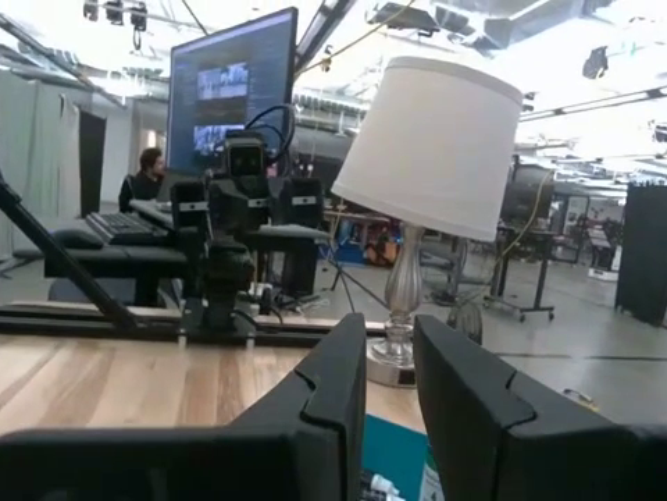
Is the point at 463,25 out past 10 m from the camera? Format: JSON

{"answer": false}

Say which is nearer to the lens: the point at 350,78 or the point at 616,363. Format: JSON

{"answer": "point at 616,363"}

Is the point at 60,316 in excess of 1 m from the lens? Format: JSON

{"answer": false}

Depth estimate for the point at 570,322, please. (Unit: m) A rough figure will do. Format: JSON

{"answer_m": 4.8}

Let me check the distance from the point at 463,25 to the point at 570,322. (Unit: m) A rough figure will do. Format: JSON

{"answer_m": 3.3}

